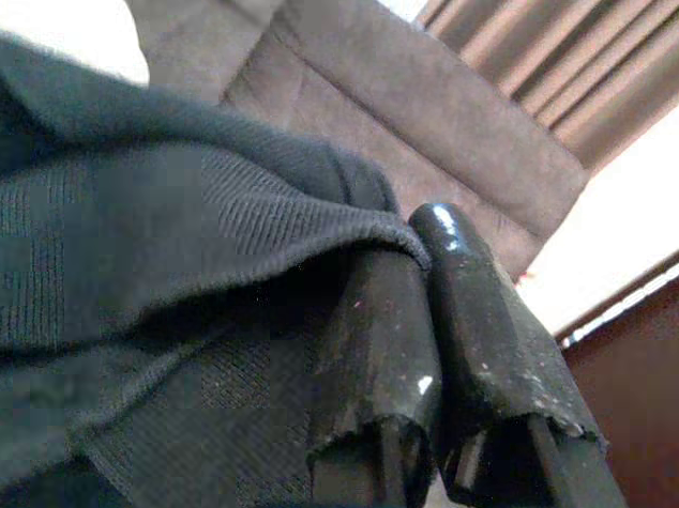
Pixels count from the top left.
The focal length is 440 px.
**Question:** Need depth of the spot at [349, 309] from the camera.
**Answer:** Approximately 0.06 meters.

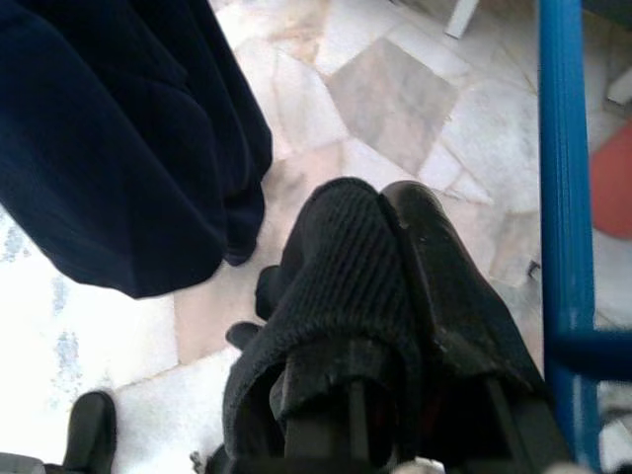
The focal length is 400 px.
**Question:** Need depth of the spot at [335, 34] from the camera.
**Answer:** Approximately 0.92 meters.

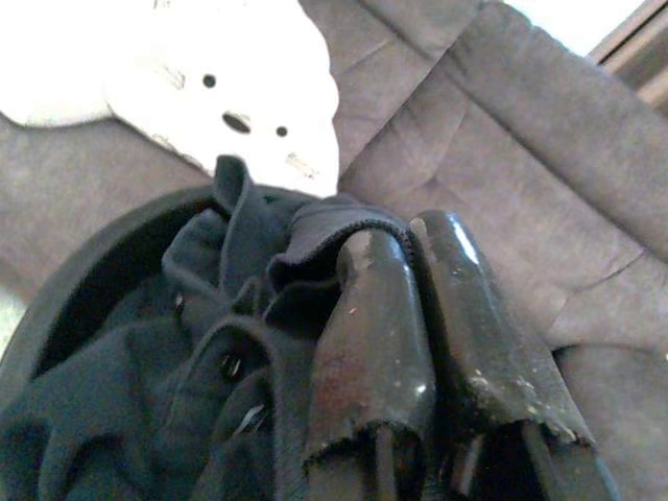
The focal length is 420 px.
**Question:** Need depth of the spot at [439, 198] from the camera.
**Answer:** Approximately 0.90 meters.

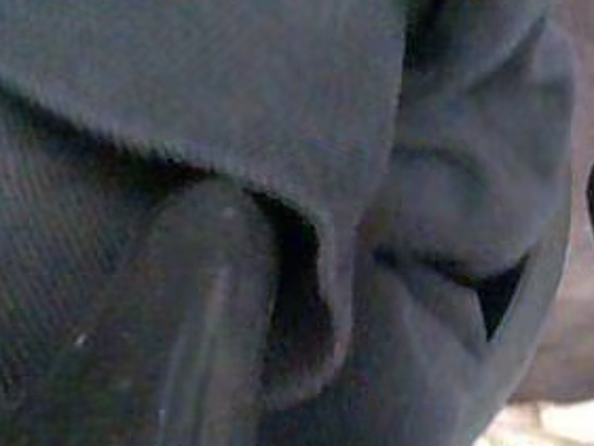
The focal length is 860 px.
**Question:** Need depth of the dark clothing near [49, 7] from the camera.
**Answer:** Approximately 0.10 meters.

